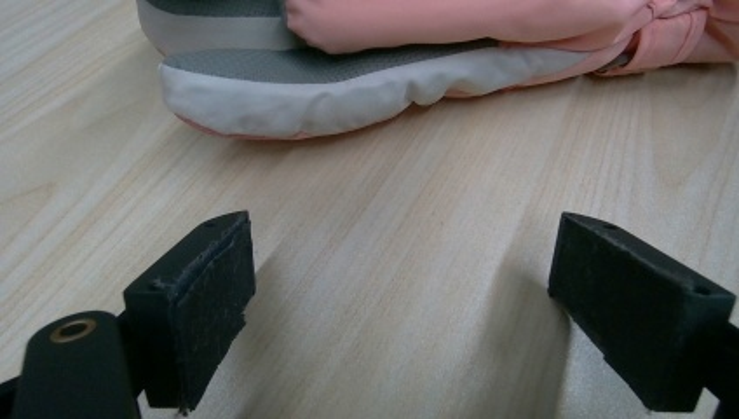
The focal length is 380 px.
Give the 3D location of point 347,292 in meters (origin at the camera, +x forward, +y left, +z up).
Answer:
(0.103, 0.006, -0.022)

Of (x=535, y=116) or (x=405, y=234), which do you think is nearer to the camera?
(x=405, y=234)

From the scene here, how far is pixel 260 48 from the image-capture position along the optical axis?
10.9 cm

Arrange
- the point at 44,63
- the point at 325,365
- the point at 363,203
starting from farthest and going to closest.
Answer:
the point at 44,63 > the point at 363,203 > the point at 325,365

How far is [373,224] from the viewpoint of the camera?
0.113 metres

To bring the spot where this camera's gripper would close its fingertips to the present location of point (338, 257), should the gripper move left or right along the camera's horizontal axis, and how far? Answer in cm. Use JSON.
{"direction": "left", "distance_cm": 1.8}

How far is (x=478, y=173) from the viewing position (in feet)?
0.398

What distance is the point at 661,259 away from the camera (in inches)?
2.51

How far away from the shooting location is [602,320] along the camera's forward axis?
0.073 m

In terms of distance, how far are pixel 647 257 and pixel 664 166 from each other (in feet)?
0.263

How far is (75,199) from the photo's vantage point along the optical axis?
0.377 ft

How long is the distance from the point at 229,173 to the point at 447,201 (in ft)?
0.226

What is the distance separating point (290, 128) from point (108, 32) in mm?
104

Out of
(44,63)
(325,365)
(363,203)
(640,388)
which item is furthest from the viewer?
(44,63)

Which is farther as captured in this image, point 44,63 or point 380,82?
point 44,63

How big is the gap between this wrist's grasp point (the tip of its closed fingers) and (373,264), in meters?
0.013

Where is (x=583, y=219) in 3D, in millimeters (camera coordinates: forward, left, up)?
(83, -47, -2)

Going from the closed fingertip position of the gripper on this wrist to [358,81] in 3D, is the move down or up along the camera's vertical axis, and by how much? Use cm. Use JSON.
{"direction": "up", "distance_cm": 4.4}

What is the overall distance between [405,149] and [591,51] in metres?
0.070

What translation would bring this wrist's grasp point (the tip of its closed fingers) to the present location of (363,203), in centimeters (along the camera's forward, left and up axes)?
(0.2, 1.1, 0.9)

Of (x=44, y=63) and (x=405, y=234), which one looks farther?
(x=44, y=63)

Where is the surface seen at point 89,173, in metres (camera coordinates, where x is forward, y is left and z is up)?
(0.119, 0.089, 0.011)

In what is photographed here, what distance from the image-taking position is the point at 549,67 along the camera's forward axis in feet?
0.414

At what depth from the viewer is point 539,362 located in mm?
95

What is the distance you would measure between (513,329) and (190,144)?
11.4 cm

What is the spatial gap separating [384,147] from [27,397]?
4.03 inches

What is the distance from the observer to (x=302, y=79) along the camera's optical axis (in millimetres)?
105
